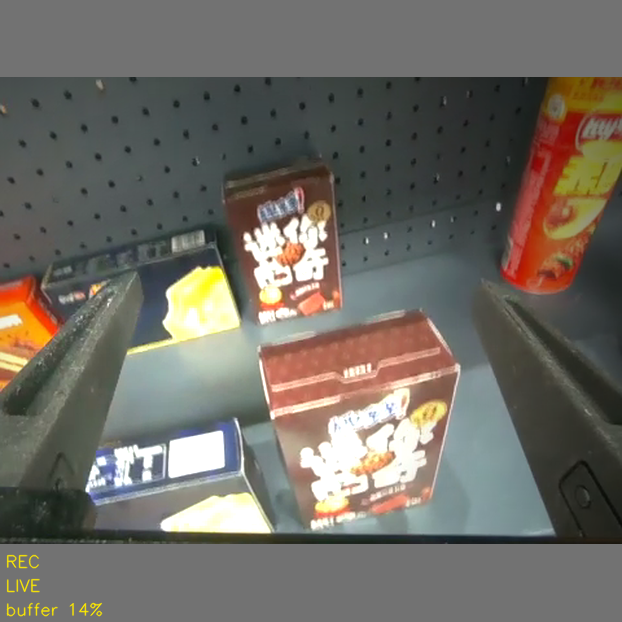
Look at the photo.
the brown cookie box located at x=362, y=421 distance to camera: 0.21 meters
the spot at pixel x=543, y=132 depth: 0.35 meters
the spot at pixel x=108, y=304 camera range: 0.10 meters
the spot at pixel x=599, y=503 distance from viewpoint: 0.08 meters
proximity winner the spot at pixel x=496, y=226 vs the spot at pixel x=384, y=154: the spot at pixel x=384, y=154
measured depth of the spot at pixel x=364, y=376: 0.20 meters
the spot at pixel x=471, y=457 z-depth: 0.33 meters
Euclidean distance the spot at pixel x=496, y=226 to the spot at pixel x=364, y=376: 0.37 meters
